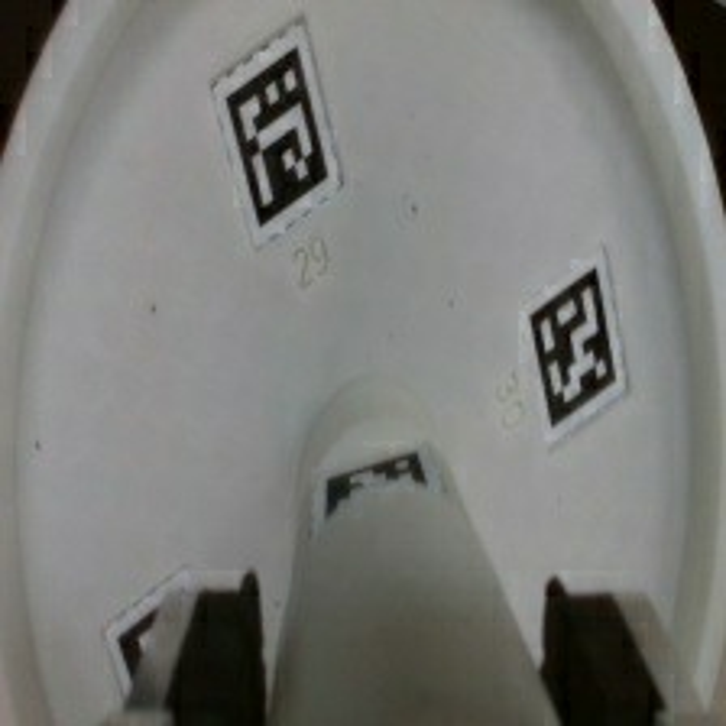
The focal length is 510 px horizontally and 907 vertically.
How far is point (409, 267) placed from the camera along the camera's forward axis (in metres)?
0.14

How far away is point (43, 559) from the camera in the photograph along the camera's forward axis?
141 mm

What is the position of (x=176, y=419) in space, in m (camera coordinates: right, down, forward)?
(-0.053, 0.010, 0.142)

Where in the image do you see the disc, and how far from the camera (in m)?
(163, 358), 0.140 m

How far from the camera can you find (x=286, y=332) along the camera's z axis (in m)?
0.14

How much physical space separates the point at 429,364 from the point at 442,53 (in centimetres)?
4.8

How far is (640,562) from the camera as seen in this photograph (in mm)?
160

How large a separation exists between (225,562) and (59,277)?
6.1 centimetres

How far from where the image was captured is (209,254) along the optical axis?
5.43 inches

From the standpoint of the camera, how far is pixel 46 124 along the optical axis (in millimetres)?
122

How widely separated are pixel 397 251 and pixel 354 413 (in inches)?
1.11

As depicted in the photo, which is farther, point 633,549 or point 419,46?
point 633,549

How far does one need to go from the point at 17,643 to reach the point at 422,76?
0.14m

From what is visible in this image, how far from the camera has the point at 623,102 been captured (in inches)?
5.62

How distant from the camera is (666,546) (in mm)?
160

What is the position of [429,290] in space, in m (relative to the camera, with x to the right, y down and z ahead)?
(0.017, -0.011, 0.145)

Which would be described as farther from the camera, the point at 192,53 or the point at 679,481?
the point at 679,481

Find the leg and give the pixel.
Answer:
[397,536]
